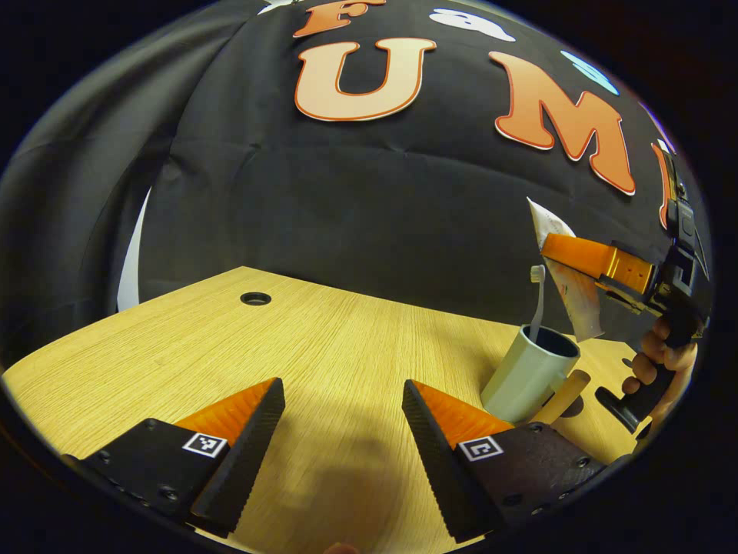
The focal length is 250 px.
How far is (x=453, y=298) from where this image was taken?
467mm

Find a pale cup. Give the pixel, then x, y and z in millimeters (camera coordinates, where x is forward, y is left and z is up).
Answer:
(530, 373), at (185, -161, -103)

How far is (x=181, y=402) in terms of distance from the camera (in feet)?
0.499

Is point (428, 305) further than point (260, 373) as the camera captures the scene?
Yes

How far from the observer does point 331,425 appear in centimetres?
18.2

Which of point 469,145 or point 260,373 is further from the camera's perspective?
point 469,145

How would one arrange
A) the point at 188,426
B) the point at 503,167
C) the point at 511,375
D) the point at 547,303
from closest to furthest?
the point at 188,426 < the point at 511,375 < the point at 503,167 < the point at 547,303

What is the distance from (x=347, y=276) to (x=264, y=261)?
20.3cm

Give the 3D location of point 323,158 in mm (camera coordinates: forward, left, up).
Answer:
(425, 83, 266)

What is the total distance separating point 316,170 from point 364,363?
15.86 inches

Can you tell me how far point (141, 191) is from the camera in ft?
1.022

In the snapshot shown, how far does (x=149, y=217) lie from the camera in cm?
35.2

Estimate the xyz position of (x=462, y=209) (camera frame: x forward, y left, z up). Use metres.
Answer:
(0.406, -0.170, 0.136)

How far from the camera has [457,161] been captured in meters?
0.375

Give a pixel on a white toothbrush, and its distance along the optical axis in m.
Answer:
(540, 275), 0.213 m

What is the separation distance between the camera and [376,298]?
49.3 cm

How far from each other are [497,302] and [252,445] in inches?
19.11

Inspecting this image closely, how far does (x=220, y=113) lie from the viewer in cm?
36.7

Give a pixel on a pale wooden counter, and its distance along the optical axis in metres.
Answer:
(310,346), 0.301 metres

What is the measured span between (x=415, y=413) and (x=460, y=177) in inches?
16.35
